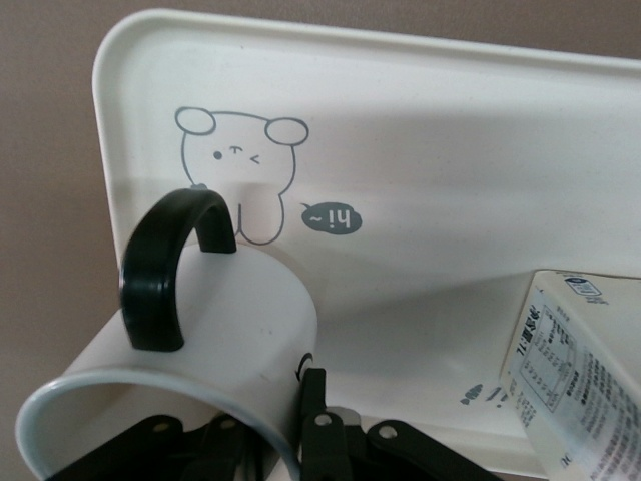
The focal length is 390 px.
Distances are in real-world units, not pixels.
A straight line from the spot at pixel (389, 269) to the spot at pixel (231, 431) would be 4in long.
Seen from the camera, the spot at pixel (107, 246) lies at a depth of 8in.
The spot at pixel (249, 36) lies at a distance from the spot at pixel (62, 323) of about 8in.
The segment joining the spot at pixel (107, 246) and the spot at pixel (570, 391) has a length of 9in.
The spot at pixel (573, 58) has a depth from the camera of 6in.
The camera's distance to the spot at pixel (231, 431) comes out to 4in.
In this photo, of the spot at pixel (570, 391) and the spot at pixel (62, 323), the one closer to the camera is the spot at pixel (570, 391).
